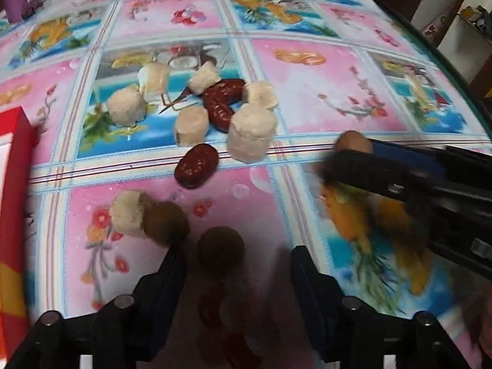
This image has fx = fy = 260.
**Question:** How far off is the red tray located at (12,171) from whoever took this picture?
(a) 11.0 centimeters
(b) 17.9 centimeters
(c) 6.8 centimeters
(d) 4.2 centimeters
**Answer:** a

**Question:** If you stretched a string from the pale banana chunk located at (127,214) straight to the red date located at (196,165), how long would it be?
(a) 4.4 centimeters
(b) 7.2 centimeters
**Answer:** a

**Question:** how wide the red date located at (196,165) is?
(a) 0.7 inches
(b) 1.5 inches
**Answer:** a

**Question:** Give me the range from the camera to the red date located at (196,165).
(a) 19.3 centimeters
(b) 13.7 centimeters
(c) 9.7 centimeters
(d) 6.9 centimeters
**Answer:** b

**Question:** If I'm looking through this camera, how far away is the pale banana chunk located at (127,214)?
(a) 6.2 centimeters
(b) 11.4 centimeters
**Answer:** b

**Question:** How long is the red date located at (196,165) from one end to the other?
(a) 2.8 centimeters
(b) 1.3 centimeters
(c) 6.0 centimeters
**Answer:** a

